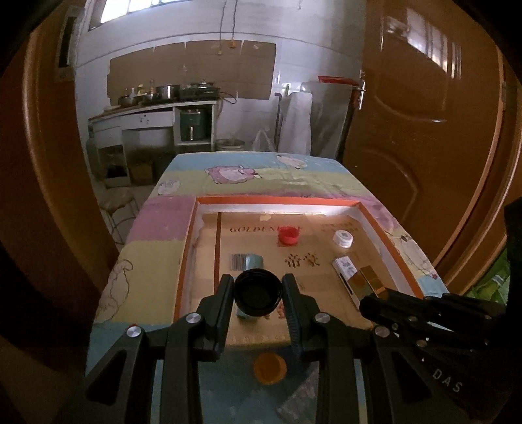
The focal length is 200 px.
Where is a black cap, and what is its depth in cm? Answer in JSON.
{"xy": [258, 294], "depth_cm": 12.3}
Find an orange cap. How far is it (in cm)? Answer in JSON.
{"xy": [270, 369], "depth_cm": 14.4}
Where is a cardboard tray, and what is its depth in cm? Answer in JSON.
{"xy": [277, 200], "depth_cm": 32.7}
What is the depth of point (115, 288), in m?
0.19
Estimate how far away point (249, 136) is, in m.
1.92
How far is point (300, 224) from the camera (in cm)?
32.2
